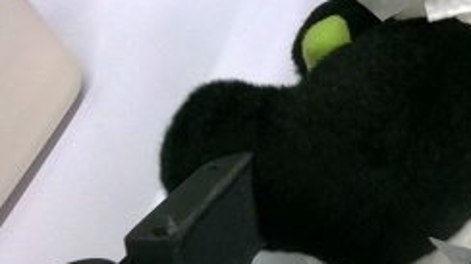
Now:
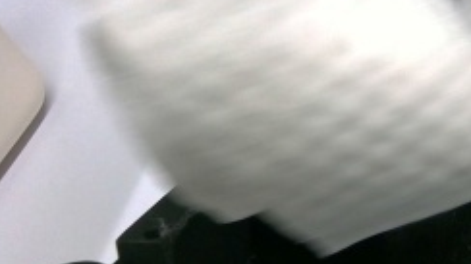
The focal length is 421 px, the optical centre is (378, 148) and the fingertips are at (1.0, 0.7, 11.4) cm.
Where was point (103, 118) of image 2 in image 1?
[135, 104]
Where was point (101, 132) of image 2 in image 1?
[132, 118]
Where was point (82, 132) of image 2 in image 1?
[114, 118]
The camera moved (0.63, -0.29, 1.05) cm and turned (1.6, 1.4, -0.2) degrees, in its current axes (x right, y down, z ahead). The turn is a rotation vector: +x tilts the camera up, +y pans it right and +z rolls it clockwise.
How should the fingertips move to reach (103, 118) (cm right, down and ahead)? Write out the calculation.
Same point in image 1: (135, 104)
Lens distortion: small
Without the rotation = (135, 104) rotated by (-1.6, -1.4, 0.2) degrees = (122, 114)
Shift in x = 122 - 103 = 19 px
Pixels from centre = 122 - 378 = -256 px
Depth = (focal length * move right - pixels from centre * move ahead) / shift = (421 * 0.63 - (-256) * 1.05) / 19 = (265.23 - (-268.8)) / 19 = 534.03 / 19 = 28.1 cm
Right of the camera ~ -18.6 cm
Down from the camera ~ -2.0 cm
From the fingertips = (right, down, depth) - fingertips = (-18.6, -2.0, 28.1) - (1.0, 0.7, 11.4) = (-19.6, -2.7, 16.7) cm
Is that point where the fingertips would close? no
